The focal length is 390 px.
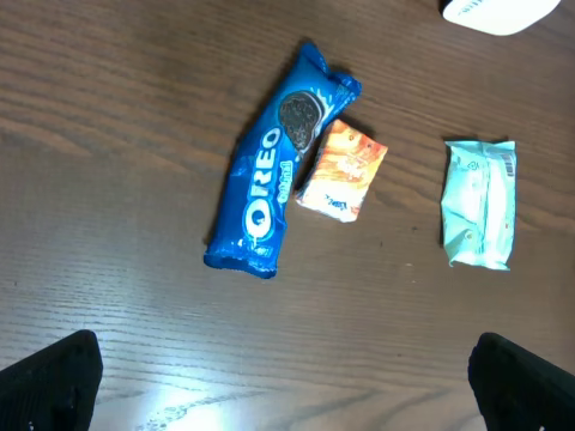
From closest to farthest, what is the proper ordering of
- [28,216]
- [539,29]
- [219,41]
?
1. [28,216]
2. [219,41]
3. [539,29]

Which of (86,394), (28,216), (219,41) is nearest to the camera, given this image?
(86,394)

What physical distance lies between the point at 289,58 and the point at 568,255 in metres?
0.380

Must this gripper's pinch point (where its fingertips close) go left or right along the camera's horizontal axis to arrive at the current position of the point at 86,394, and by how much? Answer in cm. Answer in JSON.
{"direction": "left", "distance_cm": 4.5}

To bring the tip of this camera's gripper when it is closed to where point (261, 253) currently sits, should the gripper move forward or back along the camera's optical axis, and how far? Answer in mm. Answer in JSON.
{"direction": "forward", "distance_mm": 214}

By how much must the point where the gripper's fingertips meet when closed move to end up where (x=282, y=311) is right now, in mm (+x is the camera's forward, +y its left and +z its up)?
(249, 3, -51)

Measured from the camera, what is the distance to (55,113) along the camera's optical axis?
0.280 metres

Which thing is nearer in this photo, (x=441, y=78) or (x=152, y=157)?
(x=152, y=157)

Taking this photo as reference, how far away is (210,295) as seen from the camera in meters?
0.325

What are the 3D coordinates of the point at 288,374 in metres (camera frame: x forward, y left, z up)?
(0.351, 0.000, -0.144)

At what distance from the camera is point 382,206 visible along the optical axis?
14.35 inches

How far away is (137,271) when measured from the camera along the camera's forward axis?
306 millimetres

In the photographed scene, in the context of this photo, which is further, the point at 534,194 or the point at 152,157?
the point at 534,194

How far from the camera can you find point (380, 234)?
366 millimetres

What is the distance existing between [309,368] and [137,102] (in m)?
0.271

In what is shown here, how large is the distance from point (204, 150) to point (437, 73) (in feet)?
0.763

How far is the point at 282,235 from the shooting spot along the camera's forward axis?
0.313 metres

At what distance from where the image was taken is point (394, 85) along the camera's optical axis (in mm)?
358

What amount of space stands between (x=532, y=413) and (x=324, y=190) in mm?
247

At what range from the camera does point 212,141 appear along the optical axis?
0.315 meters

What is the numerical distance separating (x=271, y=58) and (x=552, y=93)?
1.012 ft

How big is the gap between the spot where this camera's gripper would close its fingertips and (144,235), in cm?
23.9

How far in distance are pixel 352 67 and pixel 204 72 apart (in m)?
0.130

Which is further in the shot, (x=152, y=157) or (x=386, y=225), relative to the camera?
(x=386, y=225)

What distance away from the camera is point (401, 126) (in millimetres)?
363

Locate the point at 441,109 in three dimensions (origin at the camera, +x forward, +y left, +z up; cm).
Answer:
(37.4, -14.8, 10.2)

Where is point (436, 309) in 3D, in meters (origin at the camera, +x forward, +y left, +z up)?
(0.392, -0.150, -0.095)
